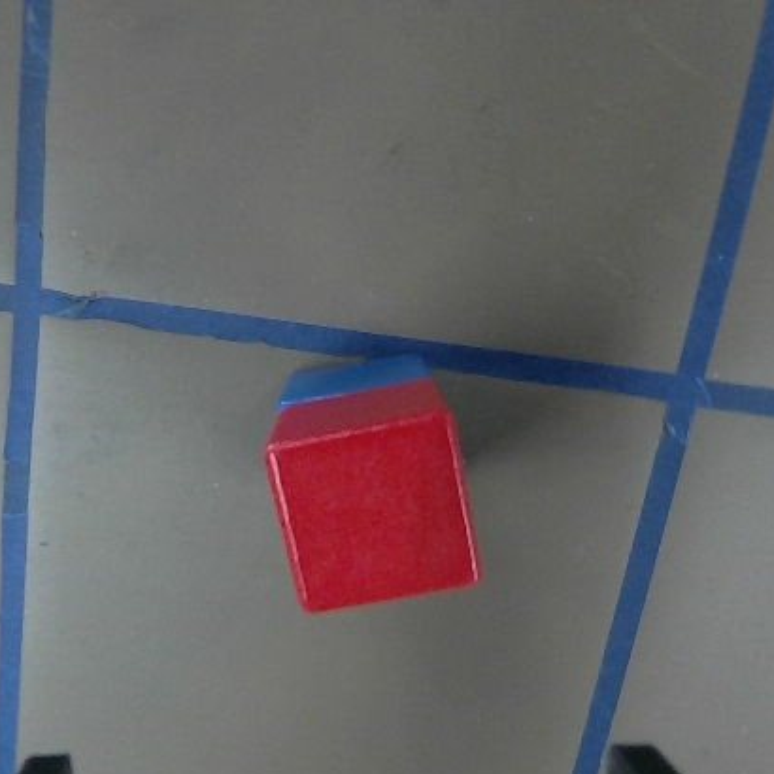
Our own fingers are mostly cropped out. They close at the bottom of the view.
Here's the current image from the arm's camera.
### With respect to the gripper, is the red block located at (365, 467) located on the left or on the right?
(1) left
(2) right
2

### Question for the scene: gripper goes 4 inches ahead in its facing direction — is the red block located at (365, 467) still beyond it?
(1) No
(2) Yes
1

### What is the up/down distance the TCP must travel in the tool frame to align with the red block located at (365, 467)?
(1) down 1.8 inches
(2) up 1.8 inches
2

